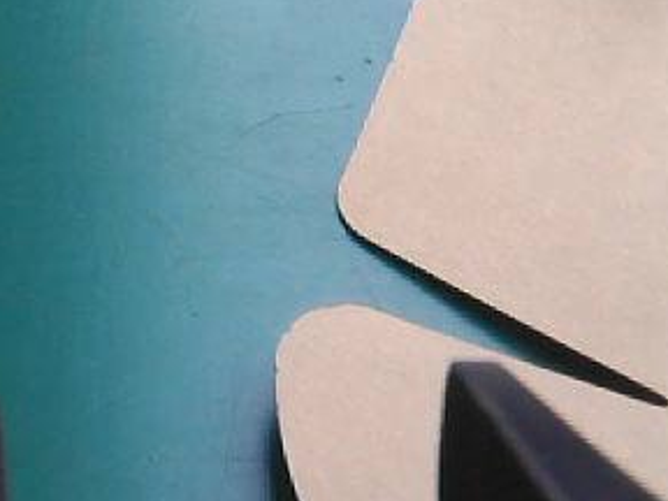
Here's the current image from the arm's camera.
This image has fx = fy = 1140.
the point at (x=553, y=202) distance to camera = 13.8in
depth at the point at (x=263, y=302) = 12.5in
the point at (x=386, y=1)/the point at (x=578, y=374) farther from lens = The point at (x=386, y=1)
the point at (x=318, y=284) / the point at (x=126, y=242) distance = 2.2in
